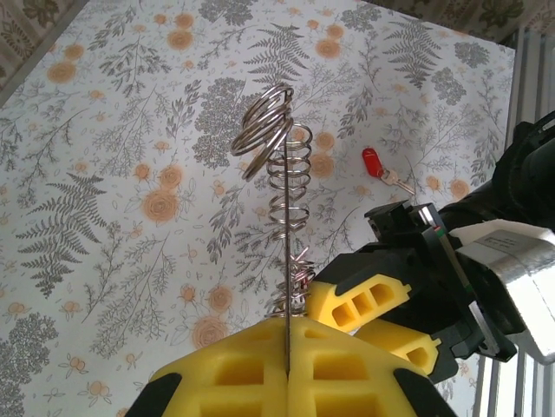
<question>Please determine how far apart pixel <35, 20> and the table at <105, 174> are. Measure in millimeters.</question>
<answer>296 millimeters.</answer>
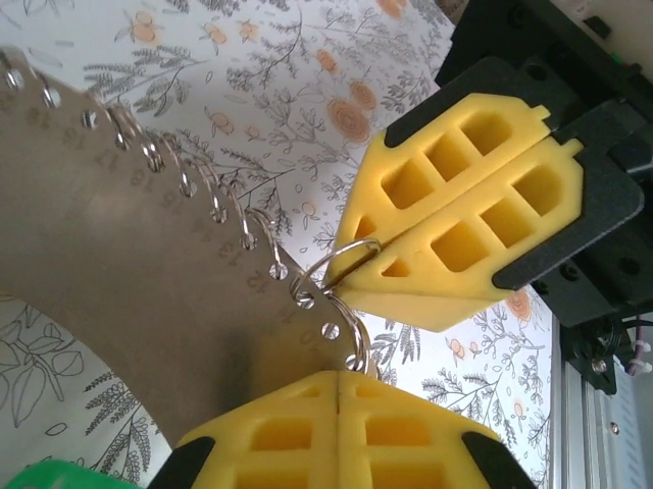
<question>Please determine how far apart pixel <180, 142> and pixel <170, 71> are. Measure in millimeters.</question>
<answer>46 millimeters.</answer>
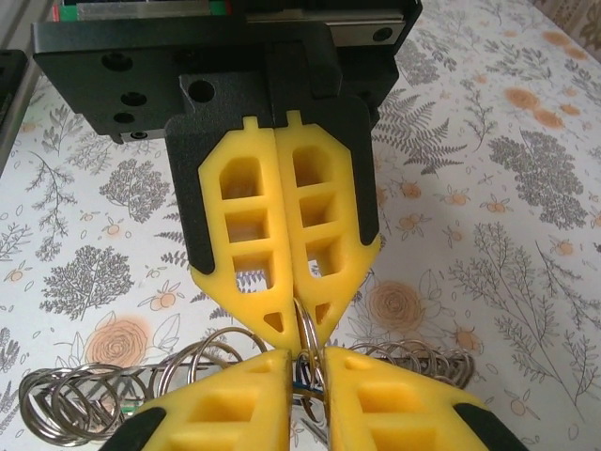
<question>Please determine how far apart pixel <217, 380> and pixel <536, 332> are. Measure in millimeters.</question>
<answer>272 millimeters.</answer>
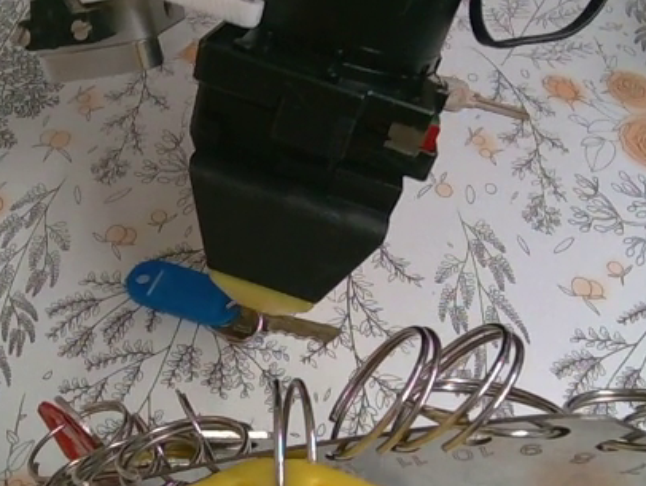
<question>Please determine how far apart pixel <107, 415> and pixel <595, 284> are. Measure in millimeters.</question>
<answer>209 millimeters.</answer>
